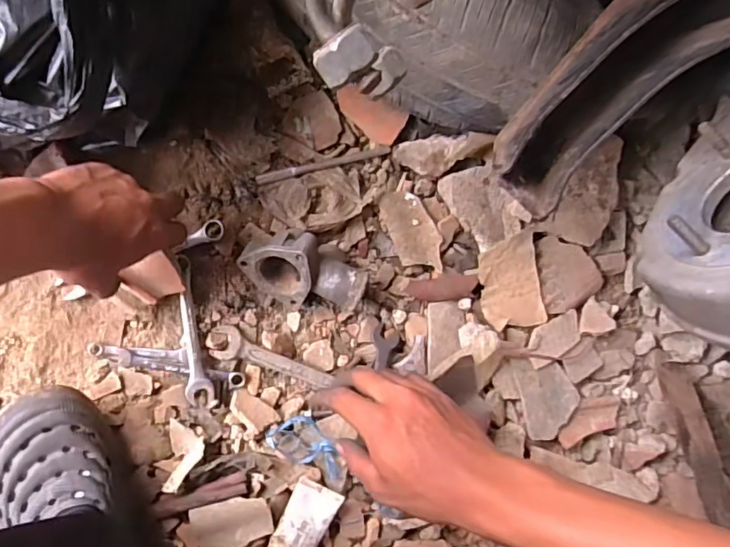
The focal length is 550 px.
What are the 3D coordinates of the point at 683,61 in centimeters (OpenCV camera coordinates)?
(22.5, -15.1, 41.4)

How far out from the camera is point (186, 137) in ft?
1.732

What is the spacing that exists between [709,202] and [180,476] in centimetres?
47.2

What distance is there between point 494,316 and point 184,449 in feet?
1.103

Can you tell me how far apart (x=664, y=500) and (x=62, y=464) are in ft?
1.985

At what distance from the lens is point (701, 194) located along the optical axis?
38.1 cm

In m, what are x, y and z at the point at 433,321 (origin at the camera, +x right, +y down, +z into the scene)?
(0.068, 0.050, 0.564)

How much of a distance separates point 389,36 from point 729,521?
56.7cm

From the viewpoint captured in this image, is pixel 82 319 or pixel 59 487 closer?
pixel 59 487

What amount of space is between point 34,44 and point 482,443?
433 millimetres

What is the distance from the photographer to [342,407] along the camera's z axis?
42.1 cm

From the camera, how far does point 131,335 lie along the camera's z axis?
506 millimetres

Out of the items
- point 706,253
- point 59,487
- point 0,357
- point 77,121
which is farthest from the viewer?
point 0,357

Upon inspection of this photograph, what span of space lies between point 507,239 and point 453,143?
0.111 metres

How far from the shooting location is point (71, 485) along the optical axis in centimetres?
42.8

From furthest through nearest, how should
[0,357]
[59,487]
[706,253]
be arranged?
1. [0,357]
2. [59,487]
3. [706,253]

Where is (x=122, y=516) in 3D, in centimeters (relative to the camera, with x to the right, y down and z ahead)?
(-20.8, 20.7, 44.4)

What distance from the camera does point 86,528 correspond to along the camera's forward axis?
1.241 ft

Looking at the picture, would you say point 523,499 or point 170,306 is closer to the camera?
point 523,499

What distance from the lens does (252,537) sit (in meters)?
0.508

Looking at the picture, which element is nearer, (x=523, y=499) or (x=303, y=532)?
(x=523, y=499)

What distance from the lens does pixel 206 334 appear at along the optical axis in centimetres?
52.1

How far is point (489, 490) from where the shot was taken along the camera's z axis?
0.358m
